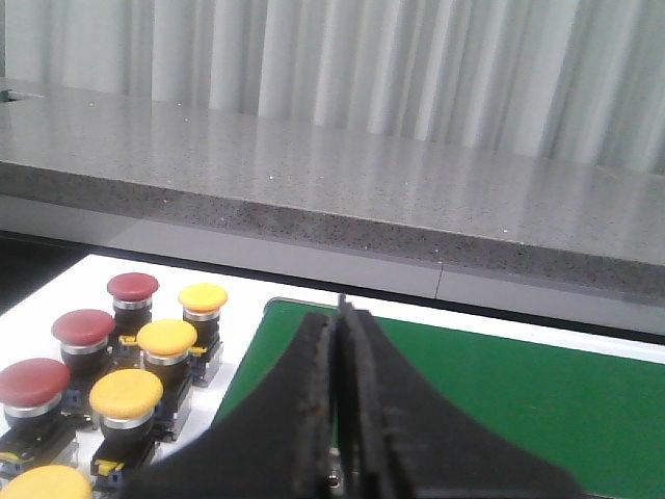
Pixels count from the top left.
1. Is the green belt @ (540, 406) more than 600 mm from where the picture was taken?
no
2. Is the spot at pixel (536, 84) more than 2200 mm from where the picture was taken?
no
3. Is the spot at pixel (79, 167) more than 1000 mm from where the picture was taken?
no
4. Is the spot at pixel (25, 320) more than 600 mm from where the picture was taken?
no
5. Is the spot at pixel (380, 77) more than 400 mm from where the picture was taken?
yes
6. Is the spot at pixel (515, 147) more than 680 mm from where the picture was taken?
yes
